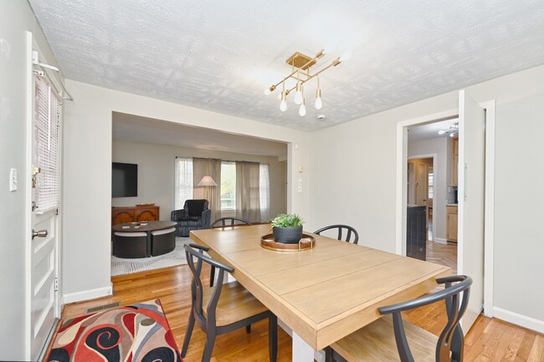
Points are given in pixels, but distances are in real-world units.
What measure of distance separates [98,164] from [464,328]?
387cm

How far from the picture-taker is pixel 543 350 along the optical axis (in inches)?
71.0

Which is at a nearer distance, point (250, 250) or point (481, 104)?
point (250, 250)

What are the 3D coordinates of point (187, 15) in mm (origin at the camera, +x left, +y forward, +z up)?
(537, 1485, 1057)

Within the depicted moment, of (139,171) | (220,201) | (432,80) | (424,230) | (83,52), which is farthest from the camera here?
(220,201)

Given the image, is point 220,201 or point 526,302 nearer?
point 526,302

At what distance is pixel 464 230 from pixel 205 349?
6.80 feet

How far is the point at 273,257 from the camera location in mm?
1527

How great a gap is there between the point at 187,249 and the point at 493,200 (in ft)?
9.45

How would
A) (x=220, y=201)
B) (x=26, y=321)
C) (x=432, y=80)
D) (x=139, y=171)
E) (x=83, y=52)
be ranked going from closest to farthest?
(x=26, y=321) < (x=83, y=52) < (x=432, y=80) < (x=139, y=171) < (x=220, y=201)

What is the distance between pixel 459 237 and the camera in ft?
6.16

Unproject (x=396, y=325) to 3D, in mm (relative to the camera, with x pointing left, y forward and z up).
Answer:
(-492, 922, -574)

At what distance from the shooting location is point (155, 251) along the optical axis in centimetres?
400

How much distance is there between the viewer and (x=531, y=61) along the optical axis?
78.2 inches

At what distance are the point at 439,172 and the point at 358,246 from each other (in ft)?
15.9

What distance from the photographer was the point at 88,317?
2.15 metres

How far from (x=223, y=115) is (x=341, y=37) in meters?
2.22

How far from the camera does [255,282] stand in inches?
44.9

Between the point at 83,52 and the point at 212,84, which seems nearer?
the point at 83,52

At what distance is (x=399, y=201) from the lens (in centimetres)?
304

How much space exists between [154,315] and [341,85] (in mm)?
2943

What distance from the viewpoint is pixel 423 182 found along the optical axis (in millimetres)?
6961

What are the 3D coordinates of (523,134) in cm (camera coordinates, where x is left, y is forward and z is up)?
(-234, 216, 44)
